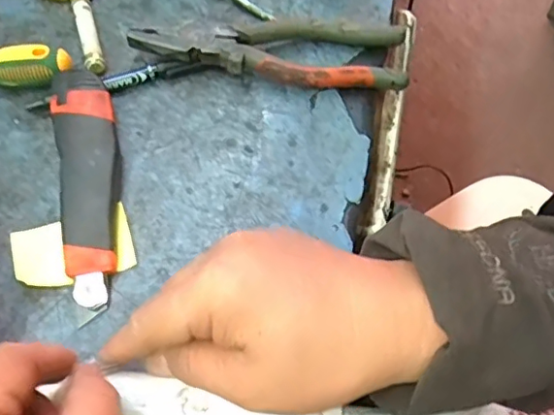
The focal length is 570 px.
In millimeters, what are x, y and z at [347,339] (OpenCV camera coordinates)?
(30, 57, 245)

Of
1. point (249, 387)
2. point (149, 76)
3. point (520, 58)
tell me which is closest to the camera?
point (249, 387)

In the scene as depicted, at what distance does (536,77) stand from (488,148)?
0.963 feet

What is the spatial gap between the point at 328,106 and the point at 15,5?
26.5cm

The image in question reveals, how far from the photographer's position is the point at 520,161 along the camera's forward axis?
4.269 feet

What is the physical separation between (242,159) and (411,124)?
1080 mm

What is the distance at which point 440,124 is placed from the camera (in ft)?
4.504

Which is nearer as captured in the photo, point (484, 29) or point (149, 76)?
point (149, 76)

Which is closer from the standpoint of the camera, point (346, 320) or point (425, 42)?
point (346, 320)

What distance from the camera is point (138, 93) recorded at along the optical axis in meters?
0.406

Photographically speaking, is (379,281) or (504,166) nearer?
(379,281)

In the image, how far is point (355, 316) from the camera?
0.248 meters

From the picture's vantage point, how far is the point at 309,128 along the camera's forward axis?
1.282ft

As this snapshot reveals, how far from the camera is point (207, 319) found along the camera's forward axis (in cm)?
24.7

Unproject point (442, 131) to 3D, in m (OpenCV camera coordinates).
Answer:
(0.392, -0.180, 1.354)

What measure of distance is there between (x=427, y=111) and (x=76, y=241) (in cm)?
119.8

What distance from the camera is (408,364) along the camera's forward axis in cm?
24.8

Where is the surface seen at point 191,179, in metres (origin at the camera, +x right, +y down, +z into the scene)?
(-0.056, -0.018, 0.373)

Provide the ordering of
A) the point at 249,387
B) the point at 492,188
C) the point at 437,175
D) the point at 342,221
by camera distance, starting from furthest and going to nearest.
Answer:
the point at 437,175
the point at 492,188
the point at 342,221
the point at 249,387

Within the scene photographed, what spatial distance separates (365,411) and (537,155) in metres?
1.191

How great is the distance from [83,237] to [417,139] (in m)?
1.143

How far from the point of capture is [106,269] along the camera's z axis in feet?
1.095

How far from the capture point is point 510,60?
4.850 ft
